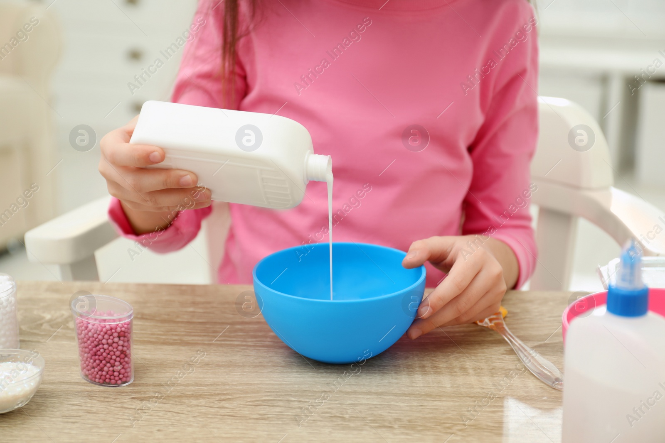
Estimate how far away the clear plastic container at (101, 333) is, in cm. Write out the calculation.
Edges: (101, 294), (101, 385)
Physical span across the line of sight ≈ 7.9 cm
Span in the image = 385 - 294 = 91 px
Focal length ≈ 590 px
Depth = focal length × physical span / span in the image = 590 × 7.9 / 91 = 51.2 cm
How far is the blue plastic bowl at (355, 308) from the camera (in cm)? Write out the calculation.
Edges: (254, 291), (424, 291)
Physical span across the line of sight ≈ 15.2 cm
Span in the image = 424 - 254 = 170 px
Depth = focal length × physical span / span in the image = 590 × 15.2 / 170 = 52.8 cm
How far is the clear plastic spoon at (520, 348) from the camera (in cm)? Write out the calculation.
Edges: (485, 318), (562, 387)
Physical span across the line of sight ≈ 9.7 cm
Span in the image = √((562 - 485)² + (387 - 318)²) = 103 px
Depth = focal length × physical span / span in the image = 590 × 9.7 / 103 = 55.6 cm
